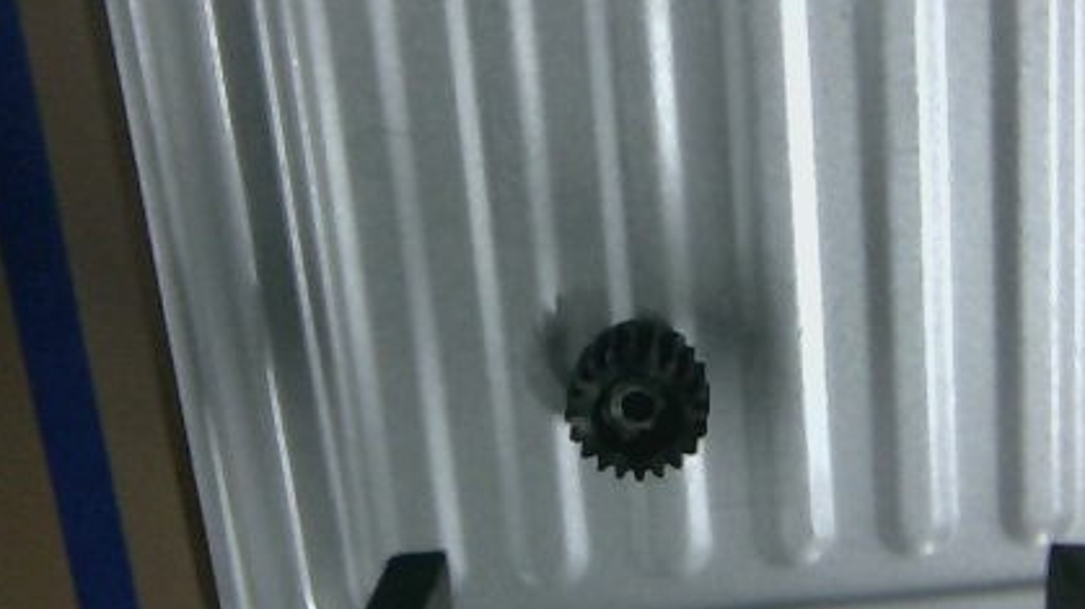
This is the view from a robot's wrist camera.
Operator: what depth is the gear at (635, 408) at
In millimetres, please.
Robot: 182
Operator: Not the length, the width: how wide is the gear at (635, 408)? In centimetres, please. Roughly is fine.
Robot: 2
